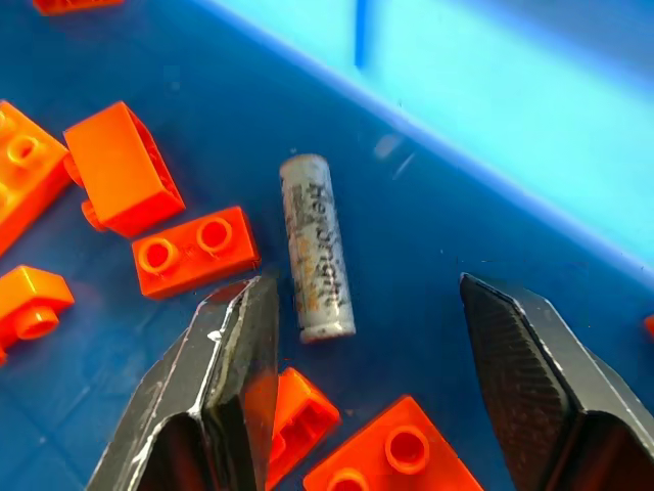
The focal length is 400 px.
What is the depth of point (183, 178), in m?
0.12
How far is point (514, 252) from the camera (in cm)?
10.4
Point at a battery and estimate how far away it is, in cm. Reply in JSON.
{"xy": [318, 249], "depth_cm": 10.3}
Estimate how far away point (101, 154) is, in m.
0.11
